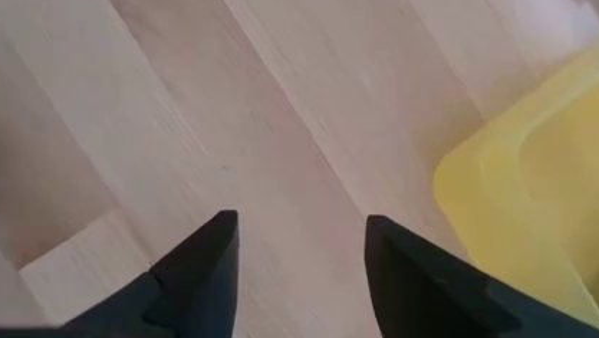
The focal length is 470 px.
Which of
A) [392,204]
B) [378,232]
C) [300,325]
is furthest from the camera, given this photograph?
[392,204]

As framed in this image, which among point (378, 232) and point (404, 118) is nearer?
point (378, 232)

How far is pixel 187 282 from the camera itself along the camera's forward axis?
0.072 metres

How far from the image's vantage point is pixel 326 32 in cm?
23.9

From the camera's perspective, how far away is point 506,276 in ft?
0.761

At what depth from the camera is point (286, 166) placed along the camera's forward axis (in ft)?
0.729

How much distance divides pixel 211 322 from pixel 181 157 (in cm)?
13.1

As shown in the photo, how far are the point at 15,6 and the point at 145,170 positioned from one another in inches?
3.52

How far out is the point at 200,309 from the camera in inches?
2.84

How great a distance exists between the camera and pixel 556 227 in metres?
0.272

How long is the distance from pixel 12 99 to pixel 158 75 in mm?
62

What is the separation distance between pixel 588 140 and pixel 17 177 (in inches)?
11.99

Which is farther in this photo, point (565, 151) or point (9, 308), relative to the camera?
point (565, 151)

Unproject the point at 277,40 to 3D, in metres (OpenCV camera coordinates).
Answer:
(-0.011, -0.063, 0.229)

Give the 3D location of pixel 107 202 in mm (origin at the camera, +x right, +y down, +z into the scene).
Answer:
(-82, 14, 191)

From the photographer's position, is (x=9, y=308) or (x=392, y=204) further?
(x=392, y=204)

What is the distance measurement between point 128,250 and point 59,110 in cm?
6.7

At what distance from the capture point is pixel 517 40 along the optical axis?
0.934 ft

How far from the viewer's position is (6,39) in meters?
0.184

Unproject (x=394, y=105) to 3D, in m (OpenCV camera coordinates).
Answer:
(0.049, -0.033, 0.248)

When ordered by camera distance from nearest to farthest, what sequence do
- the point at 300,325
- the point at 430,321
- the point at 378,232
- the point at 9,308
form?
the point at 430,321 → the point at 378,232 → the point at 9,308 → the point at 300,325

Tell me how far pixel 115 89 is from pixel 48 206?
0.187 feet

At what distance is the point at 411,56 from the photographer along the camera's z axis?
0.840 ft
